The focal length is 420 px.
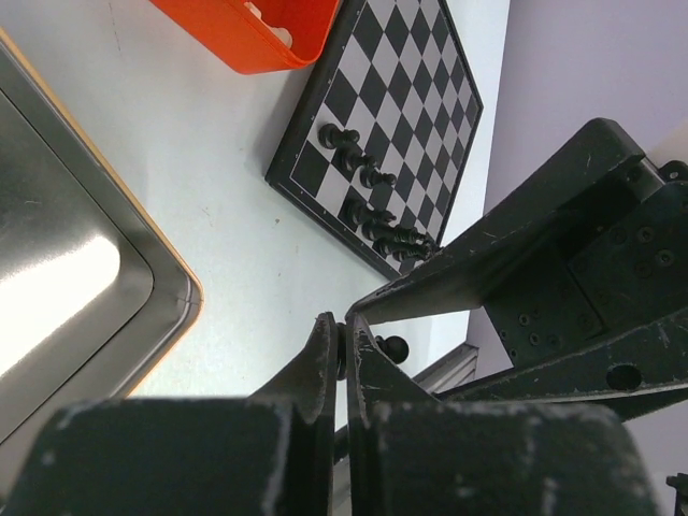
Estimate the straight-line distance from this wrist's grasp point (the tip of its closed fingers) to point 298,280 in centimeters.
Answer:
23.9

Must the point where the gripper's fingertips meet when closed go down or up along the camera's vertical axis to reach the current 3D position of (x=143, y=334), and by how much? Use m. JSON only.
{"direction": "down", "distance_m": 0.025}

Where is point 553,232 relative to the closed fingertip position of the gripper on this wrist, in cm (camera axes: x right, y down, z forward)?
(8.4, -2.9, 1.7)

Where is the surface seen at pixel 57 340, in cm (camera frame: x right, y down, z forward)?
(-15.8, 4.3, 22.6)

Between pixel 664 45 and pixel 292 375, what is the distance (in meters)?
0.83

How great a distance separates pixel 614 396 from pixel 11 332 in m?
0.26

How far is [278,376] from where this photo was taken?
9.0cm

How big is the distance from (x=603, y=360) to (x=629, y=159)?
68 mm

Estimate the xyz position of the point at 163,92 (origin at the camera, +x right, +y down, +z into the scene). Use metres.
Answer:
(-0.112, -0.103, 0.255)

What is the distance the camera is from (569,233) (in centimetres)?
16.9

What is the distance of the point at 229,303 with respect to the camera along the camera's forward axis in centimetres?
32.5

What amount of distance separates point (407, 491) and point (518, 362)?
182mm

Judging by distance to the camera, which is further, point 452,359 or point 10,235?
point 452,359

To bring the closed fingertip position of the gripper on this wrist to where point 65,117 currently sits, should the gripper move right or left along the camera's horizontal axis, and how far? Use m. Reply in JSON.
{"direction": "left", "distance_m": 0.111}

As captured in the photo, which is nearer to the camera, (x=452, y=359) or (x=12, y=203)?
(x=12, y=203)

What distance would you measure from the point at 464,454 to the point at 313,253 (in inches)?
14.44

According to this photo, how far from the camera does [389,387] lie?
0.08 m

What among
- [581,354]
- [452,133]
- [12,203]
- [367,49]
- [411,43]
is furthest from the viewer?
[452,133]

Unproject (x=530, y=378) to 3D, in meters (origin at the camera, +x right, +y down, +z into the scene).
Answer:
(0.060, 0.039, 0.137)

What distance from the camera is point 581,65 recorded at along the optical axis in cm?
71.0

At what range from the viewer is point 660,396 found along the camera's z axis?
0.13m

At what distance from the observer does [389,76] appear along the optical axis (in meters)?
0.41

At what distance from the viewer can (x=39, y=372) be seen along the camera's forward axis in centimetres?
22.2

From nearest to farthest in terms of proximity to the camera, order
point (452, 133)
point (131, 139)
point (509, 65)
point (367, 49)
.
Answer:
point (131, 139), point (367, 49), point (452, 133), point (509, 65)

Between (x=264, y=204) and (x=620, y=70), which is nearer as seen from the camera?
(x=264, y=204)

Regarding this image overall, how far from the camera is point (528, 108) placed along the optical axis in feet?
2.50

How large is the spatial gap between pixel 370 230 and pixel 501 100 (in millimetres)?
533
